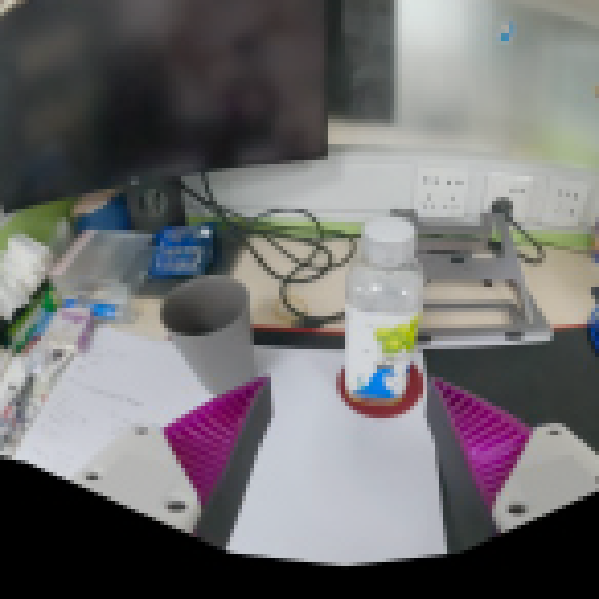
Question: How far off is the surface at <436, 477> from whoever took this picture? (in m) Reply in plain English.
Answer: The camera sees the surface at <436, 477> at a depth of 0.263 m.

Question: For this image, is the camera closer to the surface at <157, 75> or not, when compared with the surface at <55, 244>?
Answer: Yes

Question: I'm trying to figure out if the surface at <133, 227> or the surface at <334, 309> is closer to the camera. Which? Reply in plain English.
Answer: Between the surface at <133, 227> and the surface at <334, 309>, the one closer to the camera is the surface at <334, 309>.

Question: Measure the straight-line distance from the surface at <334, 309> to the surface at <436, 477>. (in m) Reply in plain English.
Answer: A string stretched from the surface at <334, 309> to the surface at <436, 477> would measure 0.252 m.

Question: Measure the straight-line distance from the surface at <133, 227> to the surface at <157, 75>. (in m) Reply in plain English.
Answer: The 3D distance between the surface at <133, 227> and the surface at <157, 75> comes to 0.298 m.

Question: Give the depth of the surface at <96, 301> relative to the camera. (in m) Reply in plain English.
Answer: Looking through the camera, the surface at <96, 301> is about 0.450 m away.

